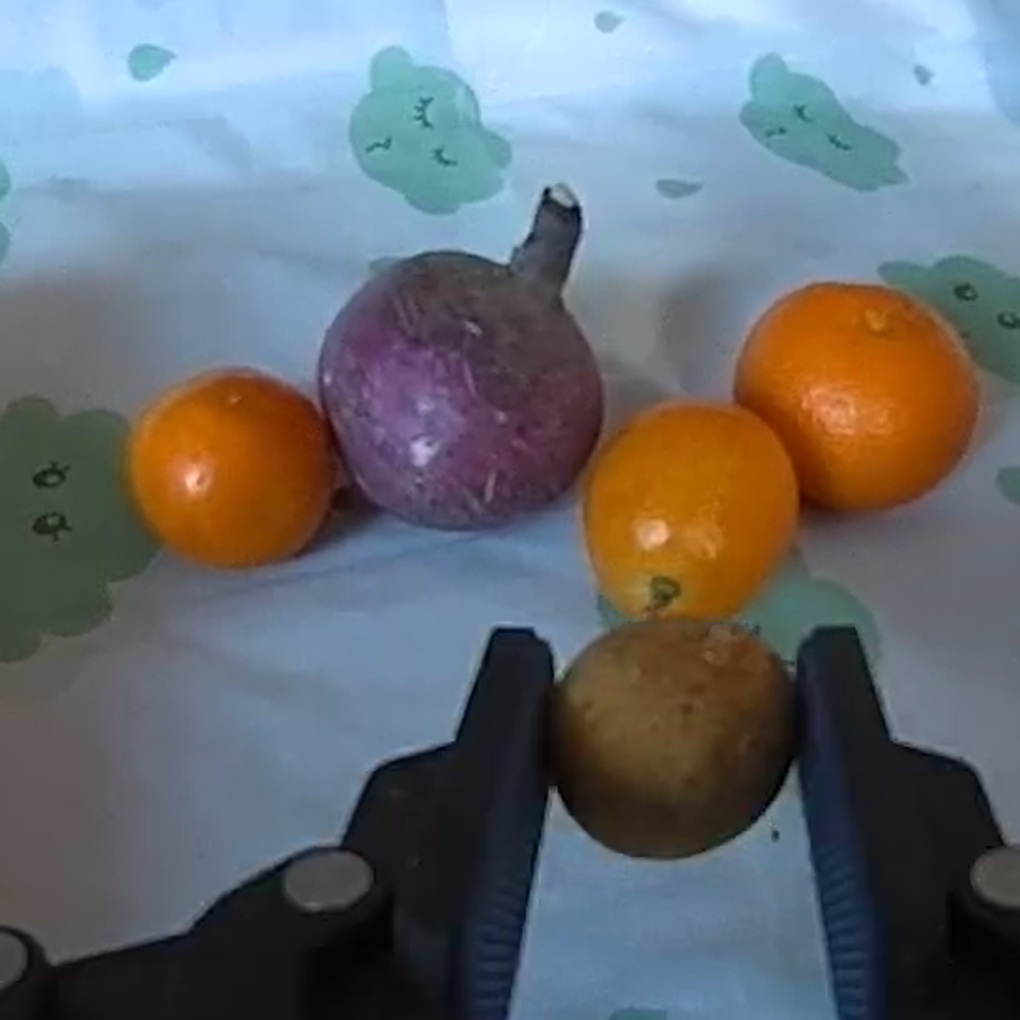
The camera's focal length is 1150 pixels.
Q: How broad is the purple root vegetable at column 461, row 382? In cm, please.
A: Approx. 4.6 cm.
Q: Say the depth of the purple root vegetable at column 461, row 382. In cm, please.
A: Approx. 18.1 cm.
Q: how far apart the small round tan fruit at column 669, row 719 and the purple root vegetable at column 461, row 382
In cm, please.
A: Approx. 9.0 cm.
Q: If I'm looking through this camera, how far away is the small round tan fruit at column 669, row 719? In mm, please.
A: Approx. 104 mm.
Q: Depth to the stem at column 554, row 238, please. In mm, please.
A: Approx. 192 mm.
